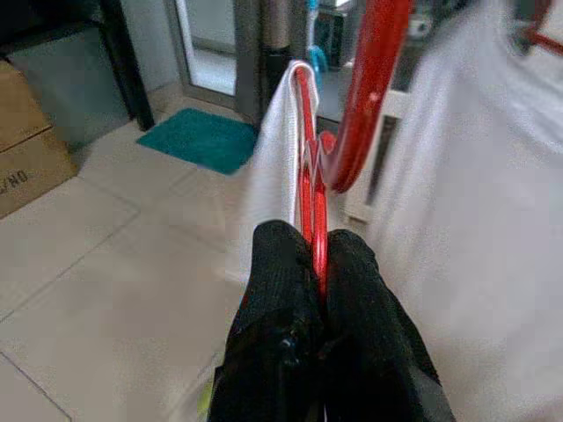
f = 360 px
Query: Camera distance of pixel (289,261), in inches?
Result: roughly 2.9 in
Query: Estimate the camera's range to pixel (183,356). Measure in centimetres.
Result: roughly 83.9 cm
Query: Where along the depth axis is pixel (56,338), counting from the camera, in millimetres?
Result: roughly 888 mm
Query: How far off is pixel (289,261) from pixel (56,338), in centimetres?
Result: roughly 103.5 cm
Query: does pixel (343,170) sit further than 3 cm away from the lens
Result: yes
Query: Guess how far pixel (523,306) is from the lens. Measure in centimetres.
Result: roughly 24.9 cm
